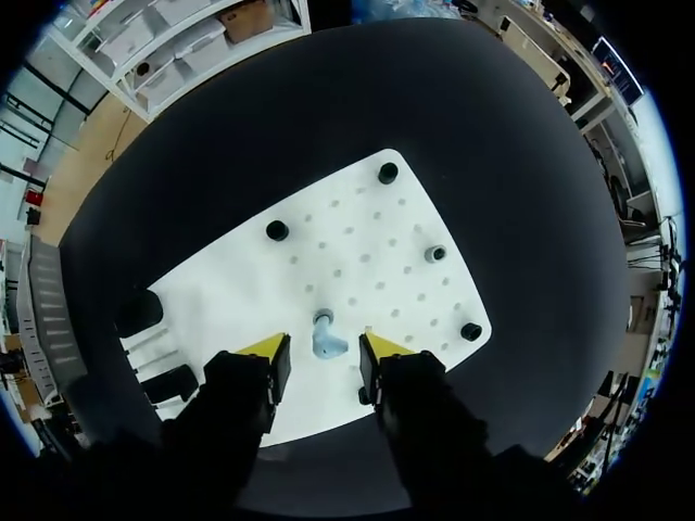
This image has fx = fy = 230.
1. Given 10 centimeters, is point (378, 210) nearer the camera than that? Reply YES or NO.
NO
2. For the log: distance between point (433, 272) and point (378, 210)?
5.5 centimeters
3. Distance of point (495, 154) from the lens?
15.3 centimeters
4. I'd like the distance from the camera to point (293, 310).
13.9 centimeters
5. Determine whether point (290, 58) or point (433, 272) is closer to the camera.
Point (433, 272)
6. If I drew a straight line from point (290, 58) to point (255, 165), how long would it be?
13.8 centimeters
7. Tell me how far it is between point (495, 154) and point (293, 310).
21.0 centimeters
